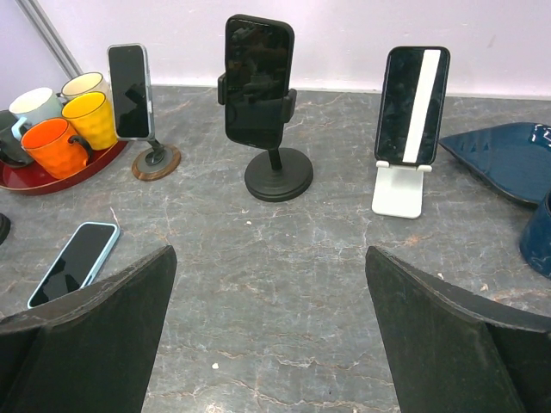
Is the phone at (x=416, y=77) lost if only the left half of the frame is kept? yes
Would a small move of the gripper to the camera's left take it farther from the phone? yes
